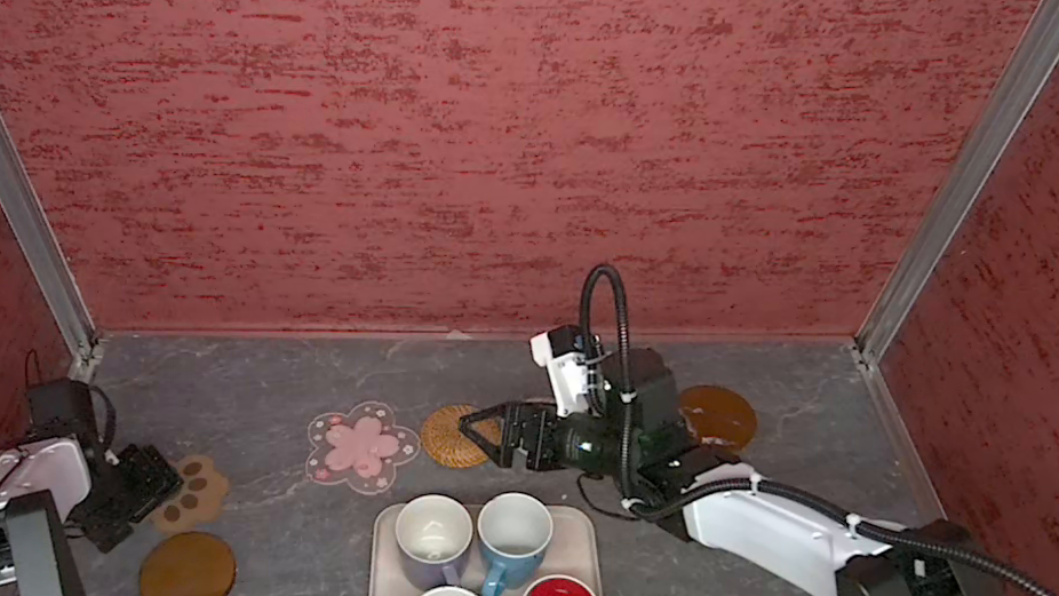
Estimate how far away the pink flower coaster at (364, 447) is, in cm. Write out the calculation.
True span ≈ 15.2 cm
Opposite edges: (307, 447), (420, 447)
Span in pixels = 420 − 307 = 113 px
Focal length ≈ 830 px
Distance = focal length × true span / span in pixels = 830 × 15.2 / 113 = 111.6 cm
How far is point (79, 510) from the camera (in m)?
0.722
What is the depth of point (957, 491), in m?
1.078
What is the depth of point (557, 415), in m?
0.826
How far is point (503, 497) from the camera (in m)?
0.937
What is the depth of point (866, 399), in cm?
119.2
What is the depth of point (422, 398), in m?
1.170
